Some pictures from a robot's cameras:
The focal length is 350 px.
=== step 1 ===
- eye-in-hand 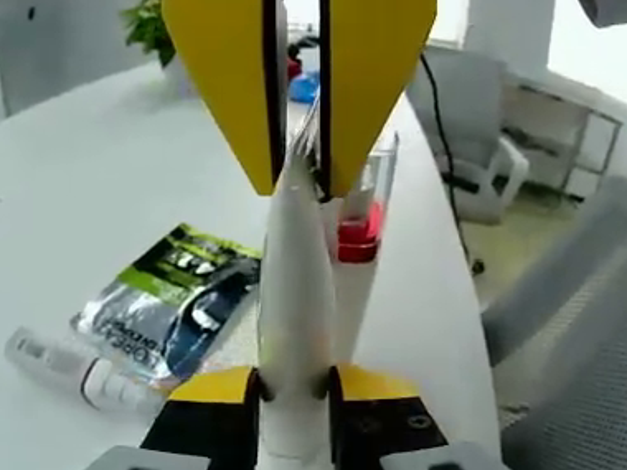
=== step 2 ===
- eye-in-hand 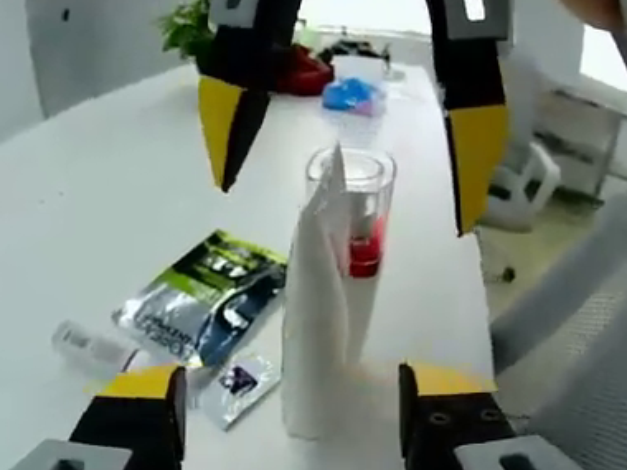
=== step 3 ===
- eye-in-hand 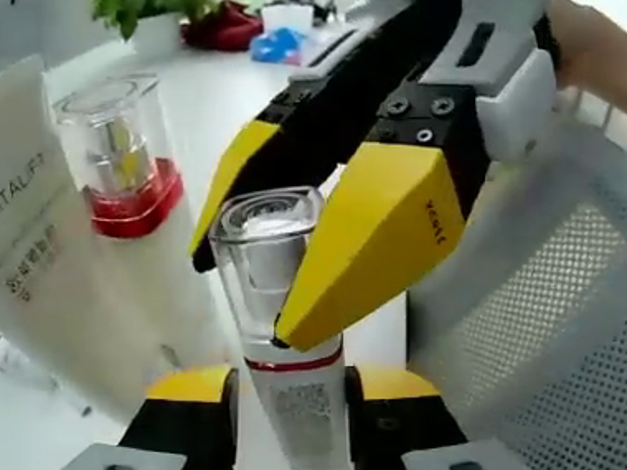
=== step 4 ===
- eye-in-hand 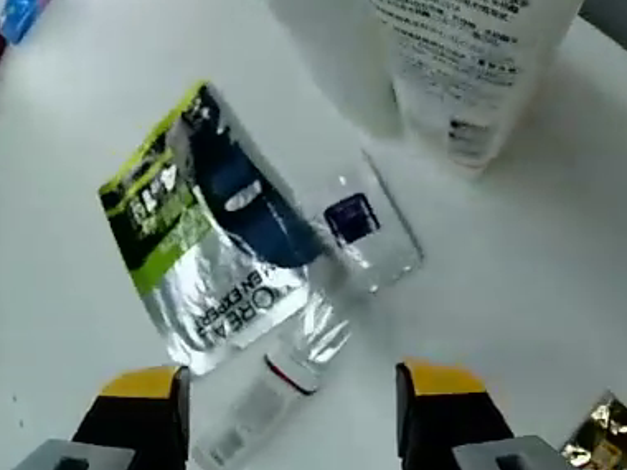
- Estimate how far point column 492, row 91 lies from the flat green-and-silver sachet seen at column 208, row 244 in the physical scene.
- approximately 16.6 centimeters
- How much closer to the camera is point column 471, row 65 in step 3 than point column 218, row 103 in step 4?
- 12.9 centimeters
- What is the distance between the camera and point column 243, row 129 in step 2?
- approximately 13.3 centimeters
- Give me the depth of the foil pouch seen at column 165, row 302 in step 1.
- approximately 25.5 centimeters
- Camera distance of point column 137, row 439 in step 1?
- approximately 16.5 centimeters
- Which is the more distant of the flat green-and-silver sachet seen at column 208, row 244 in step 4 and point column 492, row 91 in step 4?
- the flat green-and-silver sachet seen at column 208, row 244 in step 4
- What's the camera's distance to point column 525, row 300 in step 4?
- approximately 14.0 centimeters
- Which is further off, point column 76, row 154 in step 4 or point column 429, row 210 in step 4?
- point column 76, row 154 in step 4
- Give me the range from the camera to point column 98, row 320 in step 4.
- approximately 22.2 centimeters
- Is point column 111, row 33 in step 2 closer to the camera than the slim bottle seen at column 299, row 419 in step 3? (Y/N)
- N
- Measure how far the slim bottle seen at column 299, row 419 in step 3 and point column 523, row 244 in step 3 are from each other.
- approximately 15.7 centimeters
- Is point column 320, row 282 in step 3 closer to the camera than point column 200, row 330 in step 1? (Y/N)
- Y
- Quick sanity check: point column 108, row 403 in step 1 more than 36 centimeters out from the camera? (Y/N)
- N
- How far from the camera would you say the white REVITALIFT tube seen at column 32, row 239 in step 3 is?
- approximately 6.8 centimeters
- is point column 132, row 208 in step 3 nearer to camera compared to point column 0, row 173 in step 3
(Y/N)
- N
